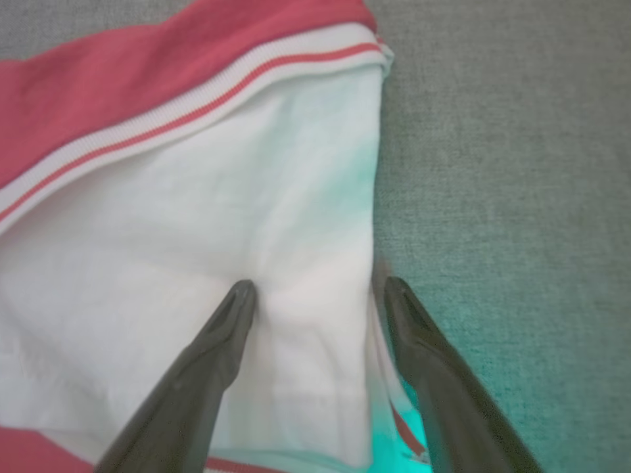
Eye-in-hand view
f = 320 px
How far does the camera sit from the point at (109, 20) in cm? 14.0 cm
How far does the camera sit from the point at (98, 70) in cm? 10.8 cm
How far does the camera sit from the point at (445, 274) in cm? 10.4 cm
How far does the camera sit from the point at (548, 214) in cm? 10.8 cm
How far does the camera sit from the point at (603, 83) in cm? 12.1 cm
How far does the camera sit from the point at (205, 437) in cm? 6.8 cm
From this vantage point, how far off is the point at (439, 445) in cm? 6.2 cm
